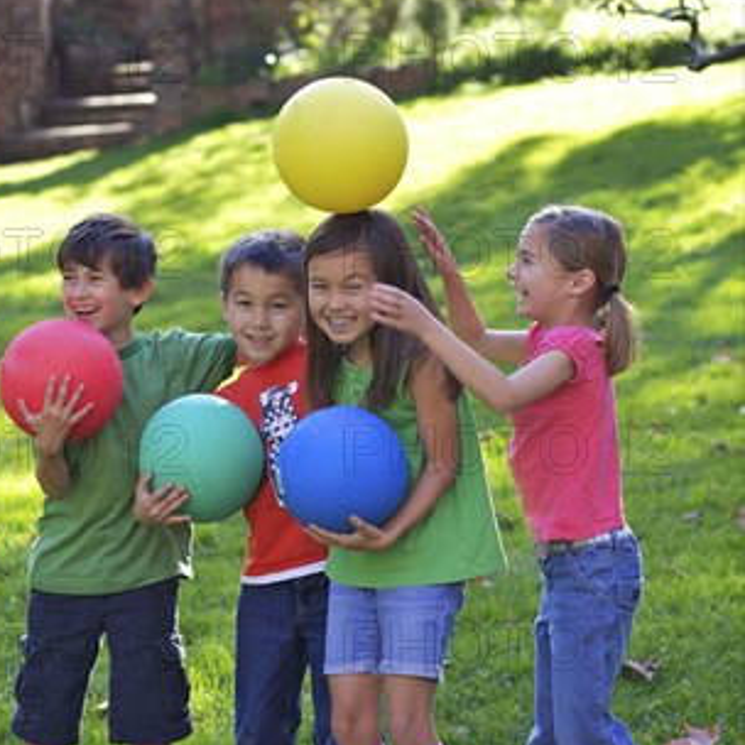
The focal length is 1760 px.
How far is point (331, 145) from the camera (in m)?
3.385
